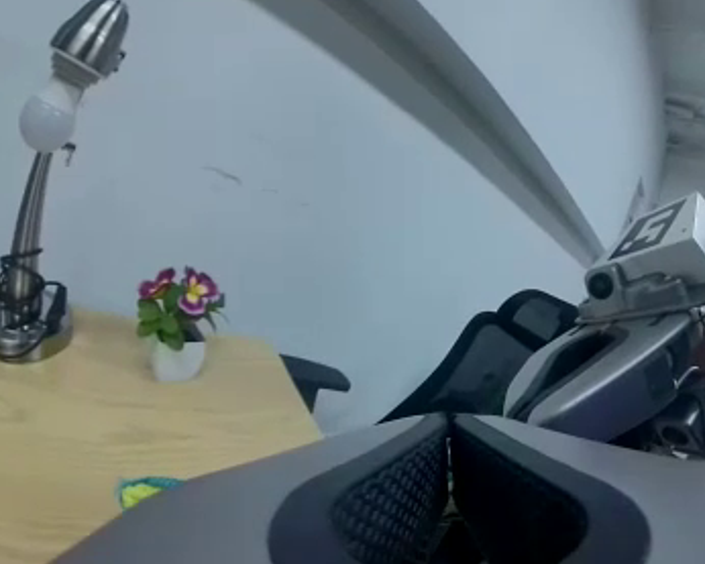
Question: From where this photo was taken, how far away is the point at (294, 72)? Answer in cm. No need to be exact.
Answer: 61 cm.

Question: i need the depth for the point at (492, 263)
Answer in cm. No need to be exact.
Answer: 124 cm.

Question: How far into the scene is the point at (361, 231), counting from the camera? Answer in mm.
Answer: 862 mm.

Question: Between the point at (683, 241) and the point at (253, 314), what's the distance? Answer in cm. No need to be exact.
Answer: 83 cm.

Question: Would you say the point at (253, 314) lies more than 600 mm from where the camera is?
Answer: Yep.

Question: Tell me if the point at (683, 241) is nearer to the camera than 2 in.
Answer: Nope.

